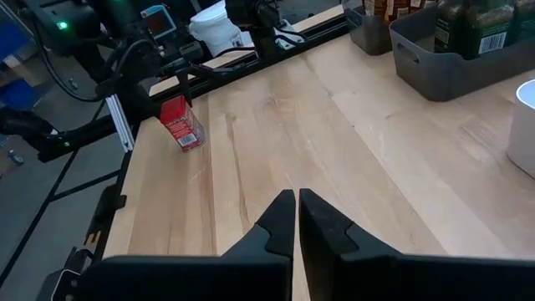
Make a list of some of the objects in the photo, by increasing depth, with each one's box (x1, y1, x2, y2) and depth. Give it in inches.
brown bottle: [461, 0, 514, 59]; 13.9 in
gray plastic bin: [390, 6, 535, 101]; 14.3 in
brown bottle: [435, 0, 467, 53]; 15.4 in
gray plastic bin: [343, 0, 392, 55]; 20.1 in

